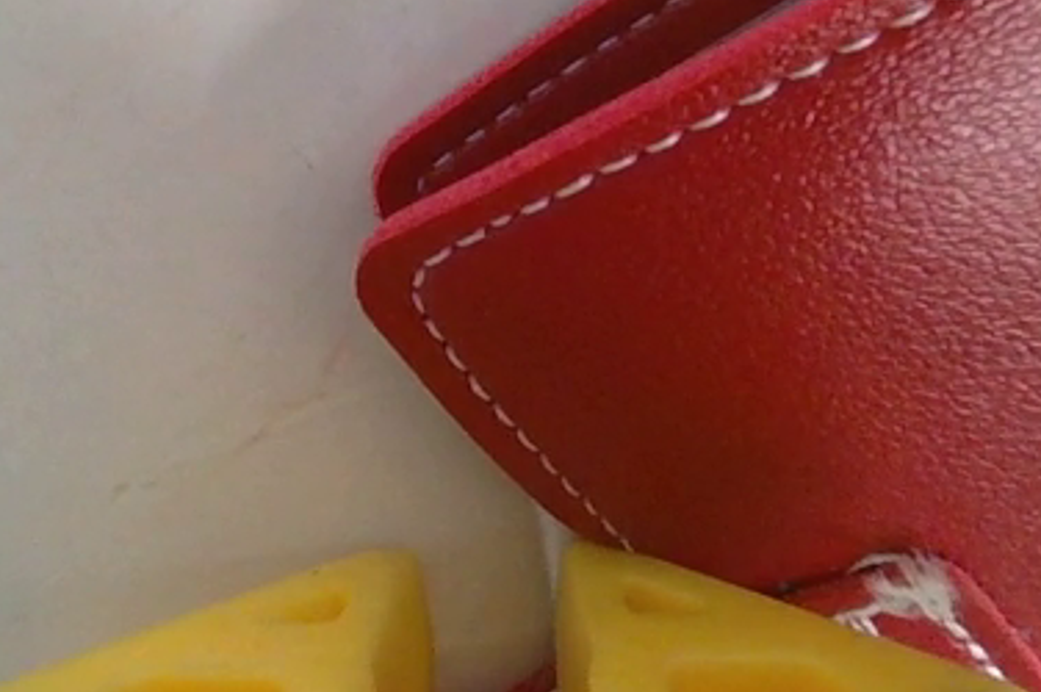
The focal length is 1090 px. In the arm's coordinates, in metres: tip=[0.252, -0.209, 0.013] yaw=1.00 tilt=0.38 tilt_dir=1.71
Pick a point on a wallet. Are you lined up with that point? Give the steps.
Wallet: at (901, 228)
Going straight down, the gripper lands at: (481, 597)
Offset right in the image ≈ 0.019 m
Offset up in the image ≈ 0.037 m
Image right, in the arm's axes = (cos(yaw), sin(yaw)) = (cos(1.00), sin(1.00)) = (0.540, 0.841)
Image up, in the arm's axes = (-sin(yaw), cos(yaw)) = (-0.841, 0.540)
Move = offset right × image right + offset up × image up = 0.019 × (0.540, 0.841) + 0.037 × (-0.841, 0.540) = (-0.021, 0.036) m
Goal = tip + move = (0.252, -0.209) + (-0.021, 0.036) = (0.231, -0.173) m
Length of the move = √((-0.021)² + 0.036²) = 0.042 m
Lined up (within 0.02 m)? 0.042 ≥ 0.02, so no
